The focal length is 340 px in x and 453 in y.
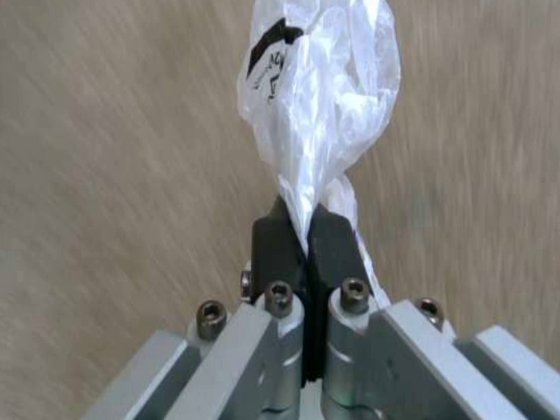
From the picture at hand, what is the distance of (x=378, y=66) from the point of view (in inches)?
5.02

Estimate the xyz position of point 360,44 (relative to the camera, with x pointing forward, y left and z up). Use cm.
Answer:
(12.6, -3.0, 4.6)

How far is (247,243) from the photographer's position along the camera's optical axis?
19.6 cm

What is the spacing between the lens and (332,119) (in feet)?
0.398

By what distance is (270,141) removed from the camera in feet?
0.414

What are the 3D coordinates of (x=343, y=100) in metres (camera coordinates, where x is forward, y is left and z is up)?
(0.122, -0.023, 0.030)

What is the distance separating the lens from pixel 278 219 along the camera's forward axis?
12.6 cm

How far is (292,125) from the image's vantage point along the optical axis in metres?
0.118

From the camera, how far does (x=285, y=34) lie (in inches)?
4.88

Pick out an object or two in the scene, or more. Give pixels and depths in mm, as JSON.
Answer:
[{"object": "white plastic scrap", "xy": [323, 92], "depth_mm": 121}]

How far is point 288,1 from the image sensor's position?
126mm
